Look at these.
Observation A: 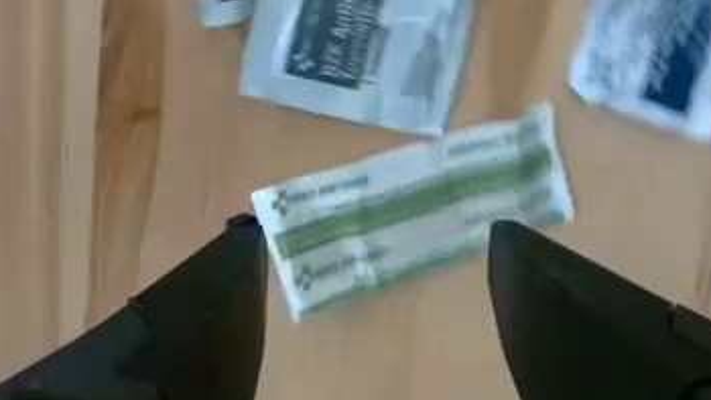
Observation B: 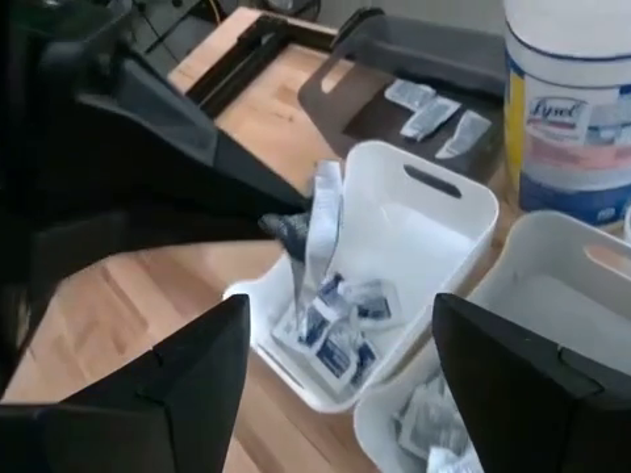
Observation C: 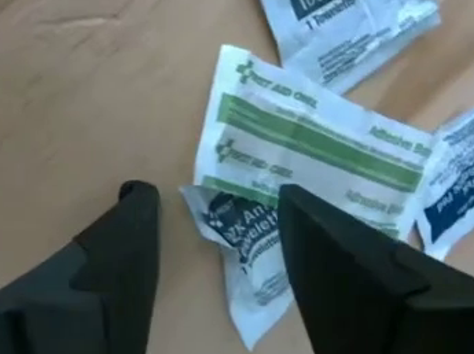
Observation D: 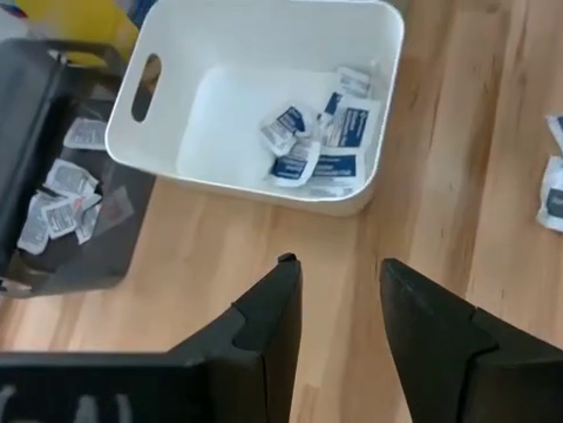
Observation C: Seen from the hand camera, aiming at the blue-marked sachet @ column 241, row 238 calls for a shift down.
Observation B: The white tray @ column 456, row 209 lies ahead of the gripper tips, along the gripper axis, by 24.0 centimetres.
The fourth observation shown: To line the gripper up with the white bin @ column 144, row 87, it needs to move 14.1 centimetres left.
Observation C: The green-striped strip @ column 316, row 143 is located 3.1 centimetres from the end effector's fingertips.
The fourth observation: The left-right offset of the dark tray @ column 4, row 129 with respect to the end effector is 28.4 centimetres left.
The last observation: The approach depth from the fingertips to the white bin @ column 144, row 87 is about 21.5 centimetres.
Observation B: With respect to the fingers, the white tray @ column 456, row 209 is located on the right.
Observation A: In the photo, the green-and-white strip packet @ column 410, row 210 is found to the right of the gripper.
